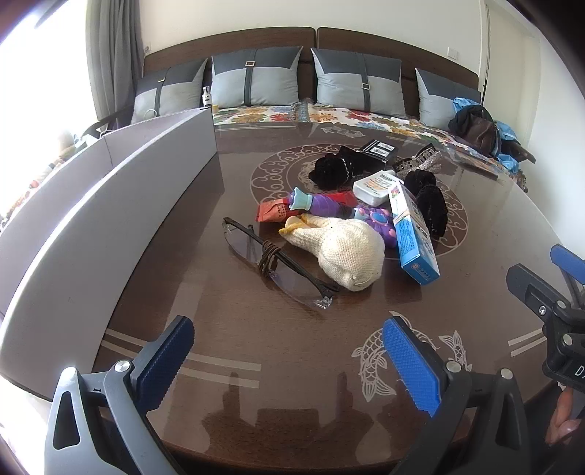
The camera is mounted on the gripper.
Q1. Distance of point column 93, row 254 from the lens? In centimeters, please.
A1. 14.5 centimetres from the camera.

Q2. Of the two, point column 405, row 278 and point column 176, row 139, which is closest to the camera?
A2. point column 405, row 278

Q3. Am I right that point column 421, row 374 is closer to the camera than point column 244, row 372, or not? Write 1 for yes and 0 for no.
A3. 1

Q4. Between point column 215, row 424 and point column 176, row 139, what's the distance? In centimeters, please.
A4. Just about 33.3 centimetres.

